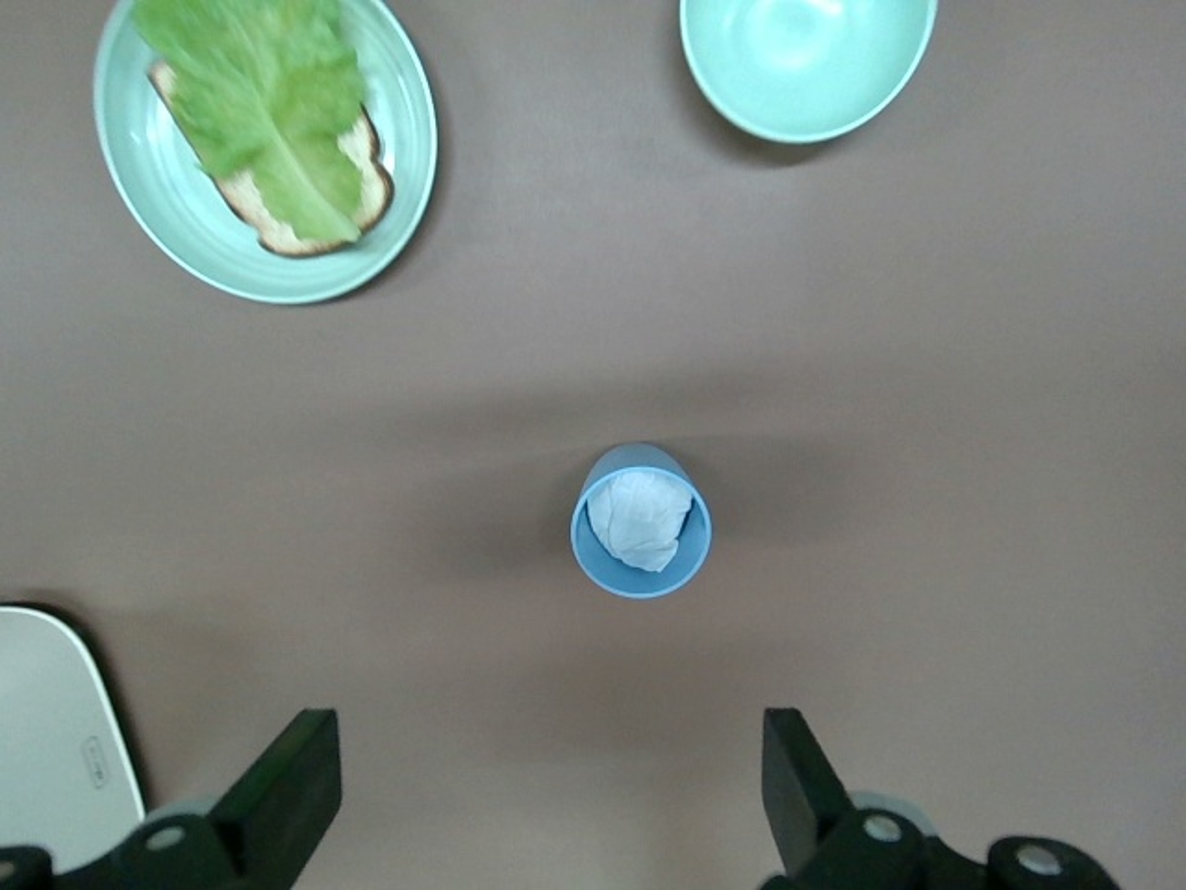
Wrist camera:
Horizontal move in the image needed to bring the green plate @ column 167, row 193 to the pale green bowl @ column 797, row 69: right.
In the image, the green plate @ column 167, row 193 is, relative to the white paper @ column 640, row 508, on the left.
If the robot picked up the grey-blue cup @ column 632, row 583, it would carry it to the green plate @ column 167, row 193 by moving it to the left in the frame.
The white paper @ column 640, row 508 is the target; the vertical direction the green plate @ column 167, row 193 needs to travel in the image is down.
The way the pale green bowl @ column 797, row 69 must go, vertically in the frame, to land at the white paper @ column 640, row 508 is down.
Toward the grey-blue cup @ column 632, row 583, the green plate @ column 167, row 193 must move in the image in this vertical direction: down.
